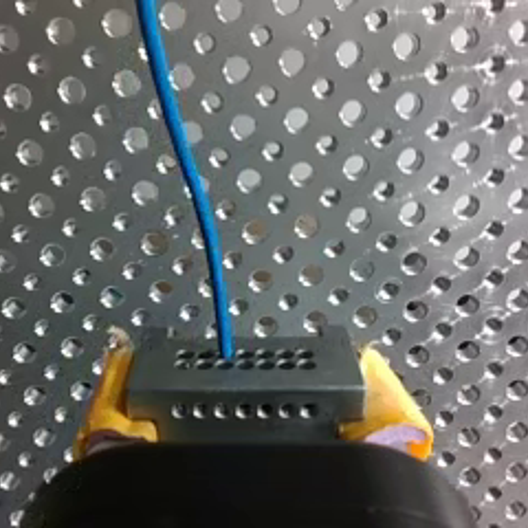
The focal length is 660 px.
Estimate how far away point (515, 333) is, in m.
0.268
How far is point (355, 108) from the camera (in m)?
0.244
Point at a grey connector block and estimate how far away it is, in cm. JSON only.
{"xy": [278, 394], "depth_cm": 11.4}
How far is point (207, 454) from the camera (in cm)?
8.4
